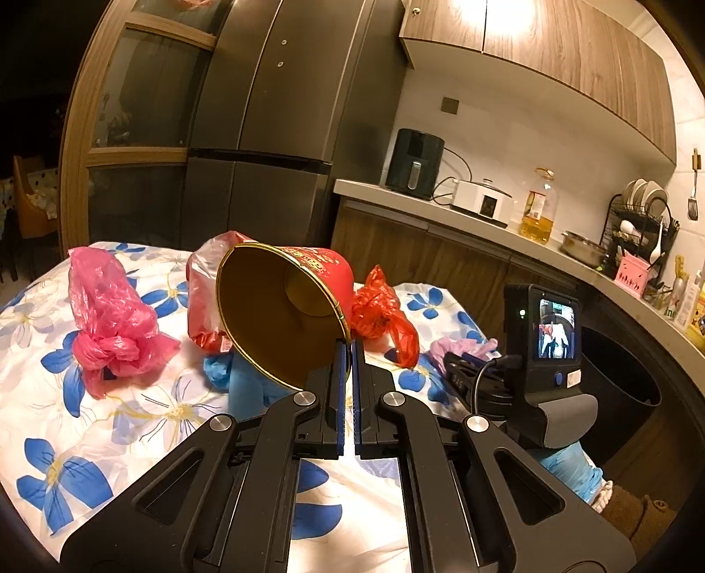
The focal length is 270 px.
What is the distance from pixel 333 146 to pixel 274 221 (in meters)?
0.32

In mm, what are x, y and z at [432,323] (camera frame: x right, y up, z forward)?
(138, -71, 429)

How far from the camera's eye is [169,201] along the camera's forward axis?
104.5cm

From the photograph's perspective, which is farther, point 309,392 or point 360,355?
point 360,355

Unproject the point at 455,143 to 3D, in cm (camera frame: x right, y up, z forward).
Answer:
(54.3, 70.4, 117.3)

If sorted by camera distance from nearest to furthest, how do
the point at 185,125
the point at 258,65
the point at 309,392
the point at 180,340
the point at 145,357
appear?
1. the point at 309,392
2. the point at 145,357
3. the point at 180,340
4. the point at 258,65
5. the point at 185,125

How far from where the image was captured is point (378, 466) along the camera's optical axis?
6.33 inches

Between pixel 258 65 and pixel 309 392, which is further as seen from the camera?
pixel 258 65

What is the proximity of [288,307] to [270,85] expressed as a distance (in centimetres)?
92.0

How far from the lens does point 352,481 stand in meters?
0.15

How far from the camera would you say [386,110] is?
107.1 centimetres

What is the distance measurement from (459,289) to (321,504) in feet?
2.71

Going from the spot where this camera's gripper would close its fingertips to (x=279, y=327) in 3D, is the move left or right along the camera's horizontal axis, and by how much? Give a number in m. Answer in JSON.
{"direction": "left", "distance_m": 0.044}

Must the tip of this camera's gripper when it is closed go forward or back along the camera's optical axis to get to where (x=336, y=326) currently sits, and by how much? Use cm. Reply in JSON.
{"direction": "forward", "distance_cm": 3.8}

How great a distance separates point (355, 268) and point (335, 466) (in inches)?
32.53

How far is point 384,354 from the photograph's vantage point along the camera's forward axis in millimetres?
290

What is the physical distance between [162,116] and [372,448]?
4.540ft

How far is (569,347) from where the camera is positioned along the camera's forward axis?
15.4 centimetres

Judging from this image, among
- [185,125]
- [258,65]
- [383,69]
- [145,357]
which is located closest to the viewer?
[145,357]

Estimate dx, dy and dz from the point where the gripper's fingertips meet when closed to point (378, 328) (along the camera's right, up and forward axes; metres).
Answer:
(0.030, -0.015, 0.149)

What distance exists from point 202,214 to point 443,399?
1.12 m

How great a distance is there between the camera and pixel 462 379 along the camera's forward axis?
0.19 m

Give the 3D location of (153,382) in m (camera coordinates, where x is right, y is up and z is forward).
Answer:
(-0.163, -0.084, 0.167)

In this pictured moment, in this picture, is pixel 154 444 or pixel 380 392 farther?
pixel 154 444

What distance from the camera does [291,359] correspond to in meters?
0.15

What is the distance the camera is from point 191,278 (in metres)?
0.19

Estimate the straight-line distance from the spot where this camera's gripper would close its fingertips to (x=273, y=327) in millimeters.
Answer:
57
